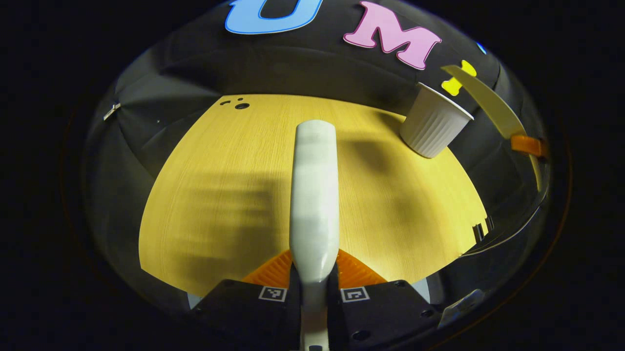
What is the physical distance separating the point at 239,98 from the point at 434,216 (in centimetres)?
81.8

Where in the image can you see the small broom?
(314, 195)

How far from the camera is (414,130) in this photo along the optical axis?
44.0 cm

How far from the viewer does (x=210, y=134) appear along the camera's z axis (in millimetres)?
359

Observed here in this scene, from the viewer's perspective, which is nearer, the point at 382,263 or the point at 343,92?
the point at 382,263

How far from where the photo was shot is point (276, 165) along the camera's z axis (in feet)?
1.035

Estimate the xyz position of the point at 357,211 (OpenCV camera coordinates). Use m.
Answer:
(0.087, 0.072, 0.283)

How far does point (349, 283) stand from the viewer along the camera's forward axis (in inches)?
3.06

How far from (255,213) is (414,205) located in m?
0.349

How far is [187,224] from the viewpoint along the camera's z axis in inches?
8.17

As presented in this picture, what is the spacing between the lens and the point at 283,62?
403 mm

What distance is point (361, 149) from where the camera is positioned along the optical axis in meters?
0.402

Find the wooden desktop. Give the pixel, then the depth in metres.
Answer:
(219, 195), 0.255 metres

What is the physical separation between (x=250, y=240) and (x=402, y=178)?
381 millimetres

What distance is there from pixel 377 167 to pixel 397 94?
1.488ft

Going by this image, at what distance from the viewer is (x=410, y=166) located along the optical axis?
0.401 metres

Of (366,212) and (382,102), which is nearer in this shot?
(366,212)

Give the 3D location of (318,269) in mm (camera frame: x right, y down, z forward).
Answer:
(4, 75, 95)

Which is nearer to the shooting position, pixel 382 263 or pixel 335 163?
pixel 335 163
